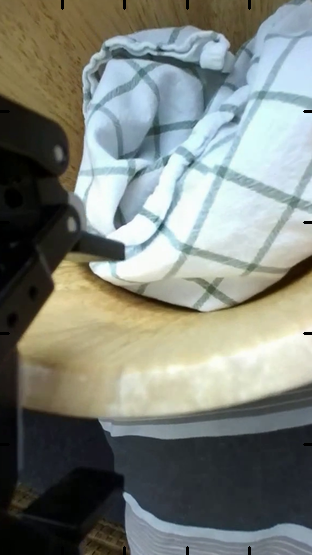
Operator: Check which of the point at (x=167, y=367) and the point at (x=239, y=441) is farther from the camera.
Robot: The point at (x=239, y=441).
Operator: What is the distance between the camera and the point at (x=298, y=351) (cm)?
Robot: 10.3 centimeters.
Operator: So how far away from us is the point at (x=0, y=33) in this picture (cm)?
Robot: 23.5 centimeters.
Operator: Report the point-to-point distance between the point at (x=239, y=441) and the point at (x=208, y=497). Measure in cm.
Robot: 5.3 centimeters.
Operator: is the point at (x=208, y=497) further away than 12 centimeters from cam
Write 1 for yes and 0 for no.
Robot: 1
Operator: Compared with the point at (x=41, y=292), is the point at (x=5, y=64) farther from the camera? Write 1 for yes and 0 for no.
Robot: 1
